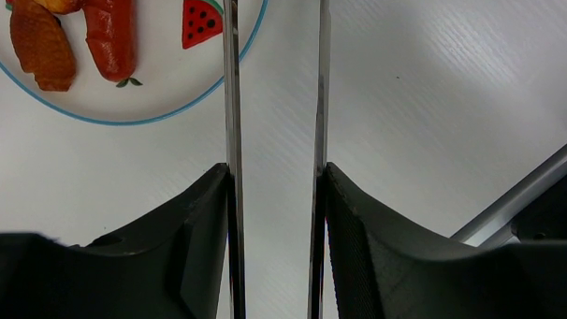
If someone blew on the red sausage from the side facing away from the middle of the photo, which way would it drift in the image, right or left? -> right
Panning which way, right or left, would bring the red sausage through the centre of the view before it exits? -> left
